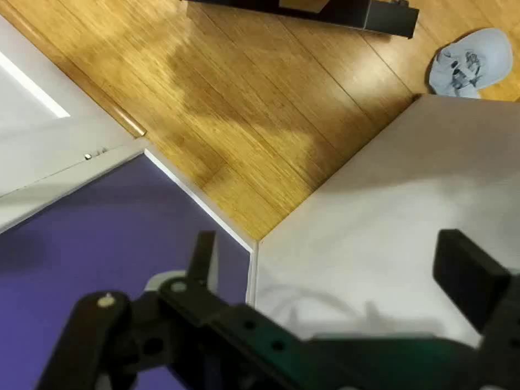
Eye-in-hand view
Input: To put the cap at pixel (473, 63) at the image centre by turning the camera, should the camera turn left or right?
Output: right
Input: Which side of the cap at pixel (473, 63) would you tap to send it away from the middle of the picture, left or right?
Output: left
